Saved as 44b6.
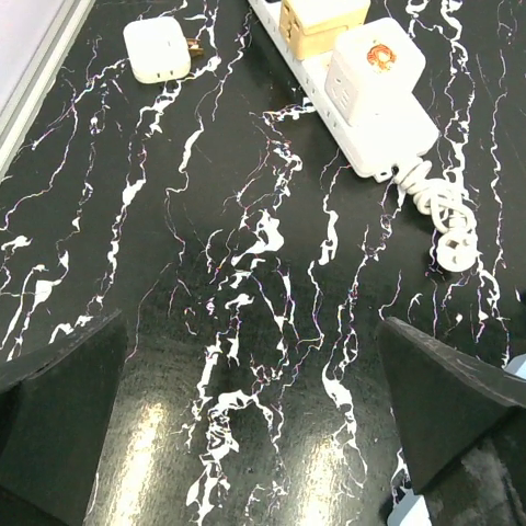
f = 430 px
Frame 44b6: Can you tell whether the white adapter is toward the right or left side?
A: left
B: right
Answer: B
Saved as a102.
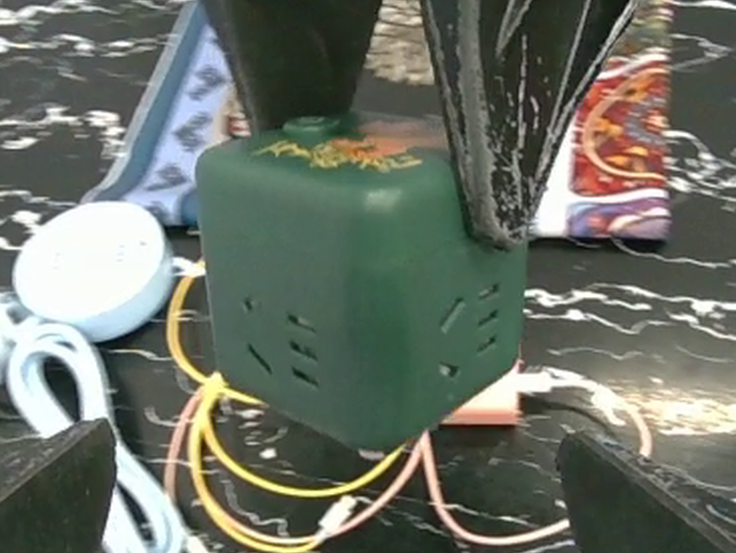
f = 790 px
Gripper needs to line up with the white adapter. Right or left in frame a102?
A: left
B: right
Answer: A
